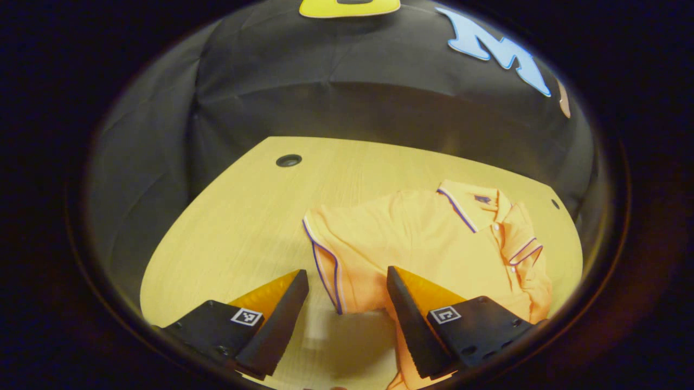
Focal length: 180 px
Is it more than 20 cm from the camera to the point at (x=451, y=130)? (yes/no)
Yes
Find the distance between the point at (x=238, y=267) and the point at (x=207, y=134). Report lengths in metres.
0.752 m
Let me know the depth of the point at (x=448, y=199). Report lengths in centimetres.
26.9 cm
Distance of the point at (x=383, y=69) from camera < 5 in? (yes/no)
No
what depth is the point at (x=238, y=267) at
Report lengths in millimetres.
163 mm
